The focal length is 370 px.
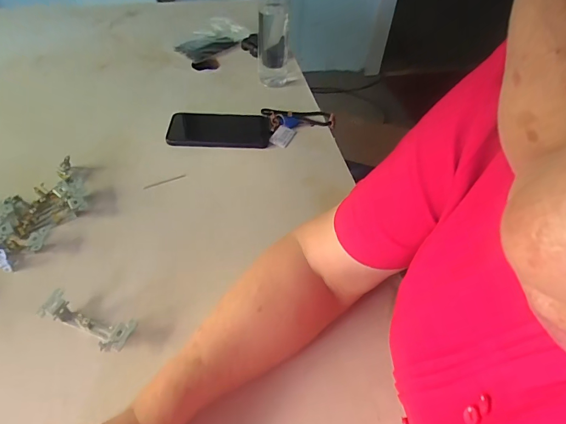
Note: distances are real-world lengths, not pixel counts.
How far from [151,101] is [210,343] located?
56.6 cm

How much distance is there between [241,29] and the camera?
34.41 inches

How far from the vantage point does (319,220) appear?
1.313ft

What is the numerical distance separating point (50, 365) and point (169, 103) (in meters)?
0.518

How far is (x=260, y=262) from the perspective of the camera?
0.381 metres

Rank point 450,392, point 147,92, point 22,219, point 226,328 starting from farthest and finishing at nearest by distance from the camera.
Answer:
point 147,92 > point 22,219 > point 226,328 > point 450,392

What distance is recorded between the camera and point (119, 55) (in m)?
0.742

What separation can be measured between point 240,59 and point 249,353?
66.5 cm

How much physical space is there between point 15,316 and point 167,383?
219 millimetres

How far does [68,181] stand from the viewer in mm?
526

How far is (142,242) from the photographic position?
1.585 feet

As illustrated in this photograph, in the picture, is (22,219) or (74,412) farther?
(22,219)

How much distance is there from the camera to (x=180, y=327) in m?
0.405

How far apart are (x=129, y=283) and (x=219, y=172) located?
0.721 feet

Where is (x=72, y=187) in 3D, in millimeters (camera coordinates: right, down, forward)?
(-286, -33, 509)

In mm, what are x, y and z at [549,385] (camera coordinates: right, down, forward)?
(147, 96, 207)

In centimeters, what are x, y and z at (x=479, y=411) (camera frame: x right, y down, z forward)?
(12.9, 13.1, 24.6)

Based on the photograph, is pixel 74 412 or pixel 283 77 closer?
pixel 74 412

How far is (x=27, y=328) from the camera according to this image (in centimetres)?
40.0

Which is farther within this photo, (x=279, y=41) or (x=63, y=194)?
(x=279, y=41)

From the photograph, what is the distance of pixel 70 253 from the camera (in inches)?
17.95

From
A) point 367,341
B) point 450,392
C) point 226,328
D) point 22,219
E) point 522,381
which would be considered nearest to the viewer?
point 522,381

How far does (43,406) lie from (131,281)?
5.58 inches
